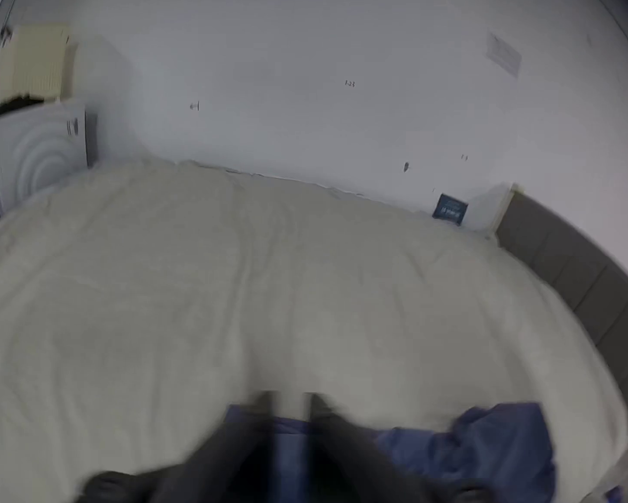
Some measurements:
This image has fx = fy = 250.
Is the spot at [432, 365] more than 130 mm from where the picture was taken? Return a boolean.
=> True
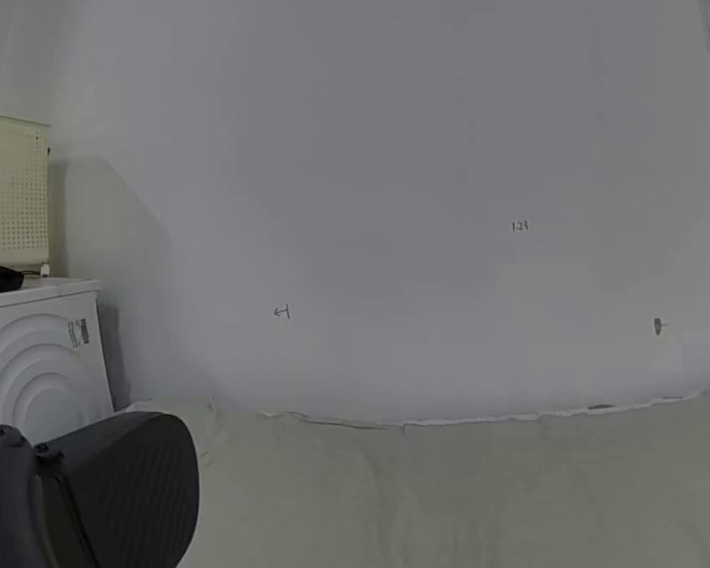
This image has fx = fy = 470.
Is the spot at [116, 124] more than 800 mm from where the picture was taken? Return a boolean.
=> True
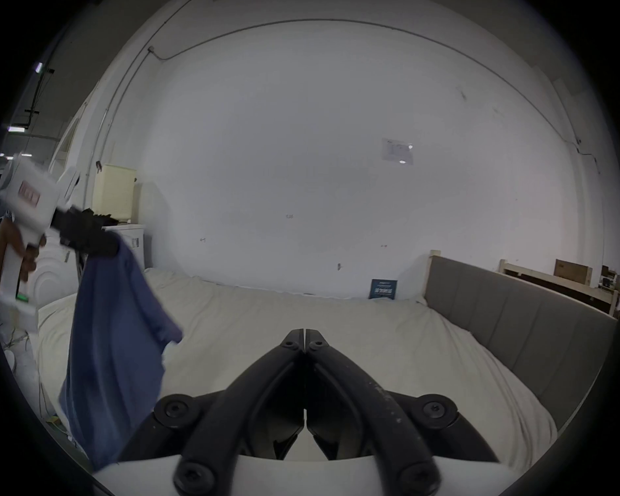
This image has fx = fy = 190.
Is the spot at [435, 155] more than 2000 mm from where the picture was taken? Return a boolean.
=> False
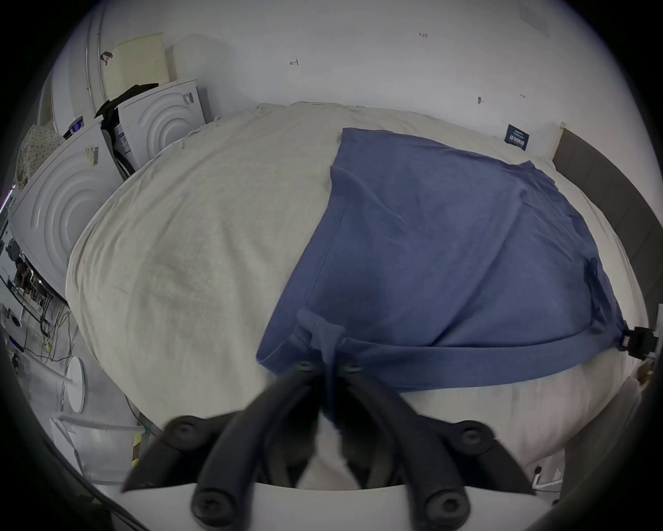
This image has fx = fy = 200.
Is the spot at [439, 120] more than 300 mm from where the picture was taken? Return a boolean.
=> True
